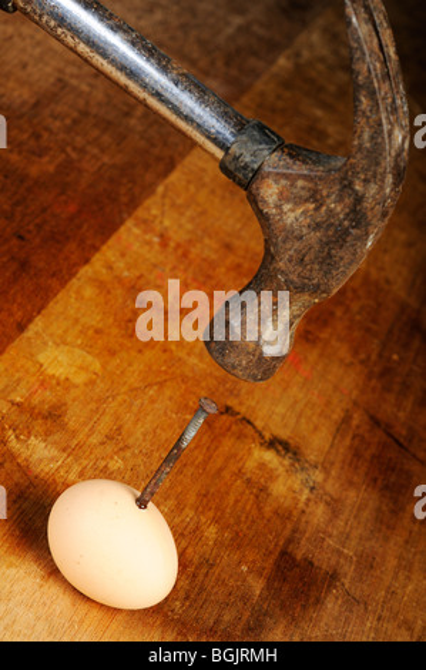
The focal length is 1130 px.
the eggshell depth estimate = 42.1 centimetres.
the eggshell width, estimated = 4.3 centimetres.
